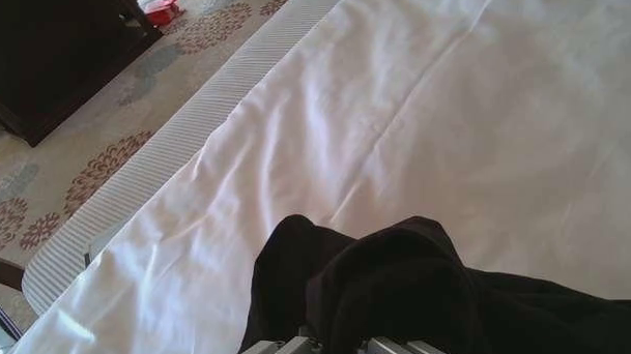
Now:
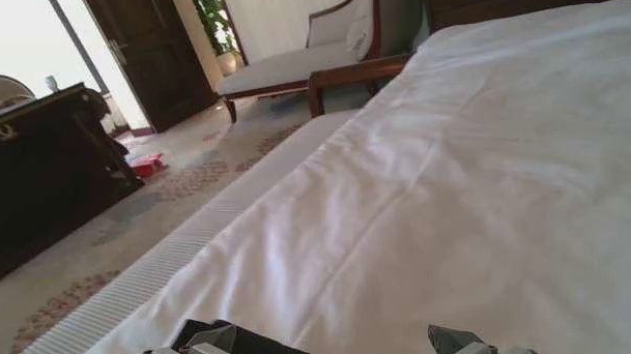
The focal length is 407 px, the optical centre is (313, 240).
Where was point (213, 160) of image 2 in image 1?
[235, 2]
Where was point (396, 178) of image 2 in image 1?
[455, 14]
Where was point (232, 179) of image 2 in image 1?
[258, 24]
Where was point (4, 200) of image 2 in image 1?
[22, 57]
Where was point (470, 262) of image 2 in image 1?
[540, 117]
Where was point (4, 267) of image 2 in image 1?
[40, 130]
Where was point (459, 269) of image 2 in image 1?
[526, 126]
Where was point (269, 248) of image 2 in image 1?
[309, 104]
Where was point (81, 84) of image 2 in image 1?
out of view
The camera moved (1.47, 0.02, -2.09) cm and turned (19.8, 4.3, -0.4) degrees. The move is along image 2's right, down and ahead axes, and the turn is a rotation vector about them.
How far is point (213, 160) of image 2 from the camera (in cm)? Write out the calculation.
Same point in image 1: (235, 2)
Lens distortion: small
With the camera's turn undone = (235, 2) rotated by (-19.8, -4.3, 0.4) degrees = (215, 162)
Shift in x = 215 − 213 = 2 px, too small to triangulate
Depth by eye ≈ 308.2 cm
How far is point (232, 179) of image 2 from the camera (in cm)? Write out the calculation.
Same point in image 1: (258, 24)
Lens distortion: small
With the camera's turn undone = (258, 24) rotated by (-19.8, -4.3, 0.4) degrees = (235, 180)
Shift in x = 235 − 232 = 3 px, too small to triangulate
Depth by eye ≈ 263.1 cm
